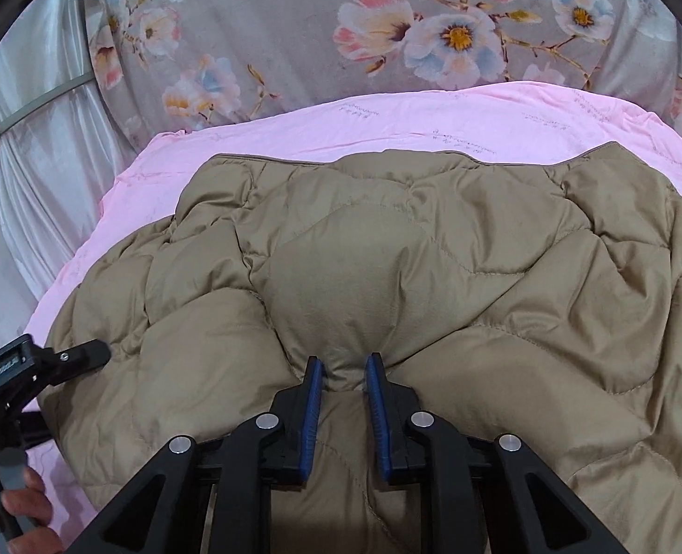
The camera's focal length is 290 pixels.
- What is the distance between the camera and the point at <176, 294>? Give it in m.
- 0.140 meters
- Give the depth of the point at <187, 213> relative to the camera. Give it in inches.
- 8.1 inches
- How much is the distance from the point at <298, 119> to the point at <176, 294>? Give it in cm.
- 52.5 centimeters
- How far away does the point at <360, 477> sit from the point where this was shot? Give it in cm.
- 8.3 centimeters
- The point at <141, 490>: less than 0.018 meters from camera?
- No
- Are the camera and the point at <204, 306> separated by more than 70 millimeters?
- Yes
